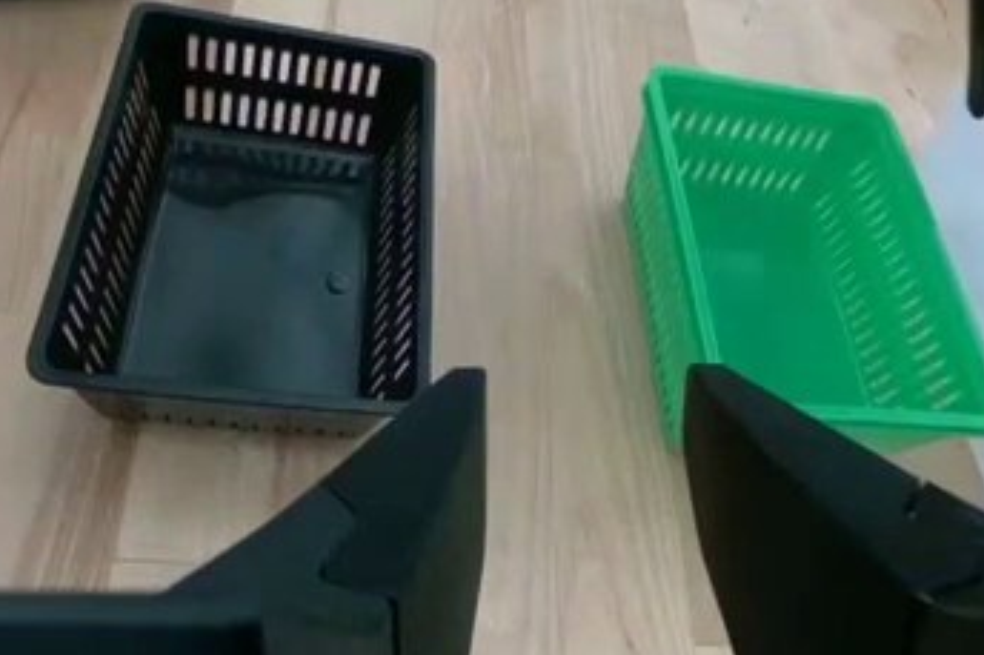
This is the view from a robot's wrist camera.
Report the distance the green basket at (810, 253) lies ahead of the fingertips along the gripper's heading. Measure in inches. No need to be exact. 11 in
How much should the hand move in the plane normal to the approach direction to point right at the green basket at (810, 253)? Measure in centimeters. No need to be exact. right: 13 cm, down: 9 cm
